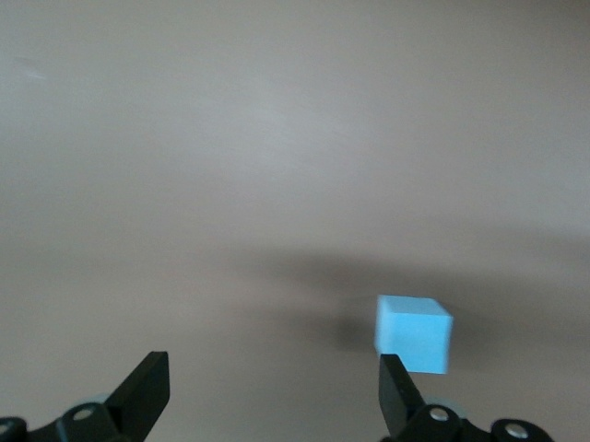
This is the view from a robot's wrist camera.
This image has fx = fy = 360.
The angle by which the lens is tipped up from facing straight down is 8 degrees.
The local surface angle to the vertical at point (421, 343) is 84 degrees.
